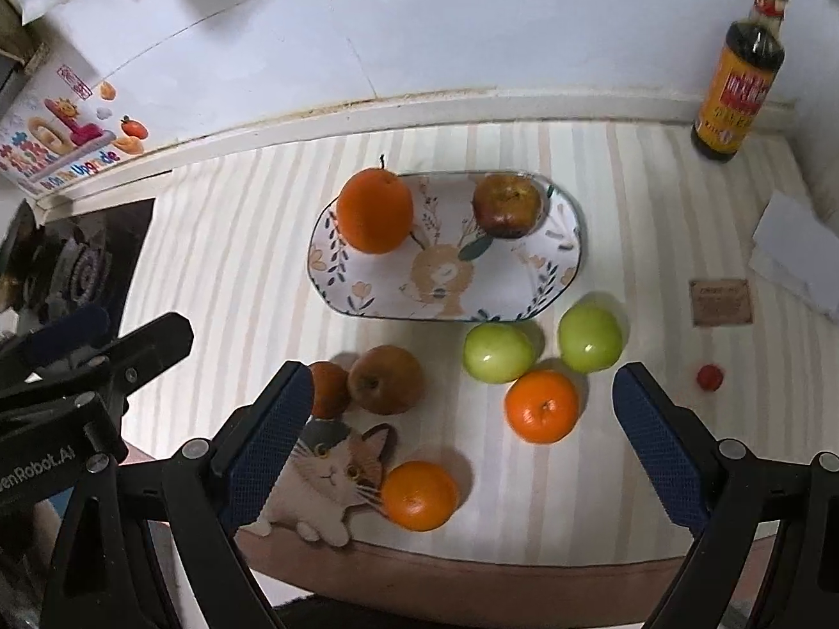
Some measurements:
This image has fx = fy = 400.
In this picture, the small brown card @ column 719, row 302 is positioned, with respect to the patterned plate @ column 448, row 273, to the right.
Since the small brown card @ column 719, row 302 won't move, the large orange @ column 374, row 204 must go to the right in the image to meet it.
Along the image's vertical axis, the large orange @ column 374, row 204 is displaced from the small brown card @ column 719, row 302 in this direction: up.
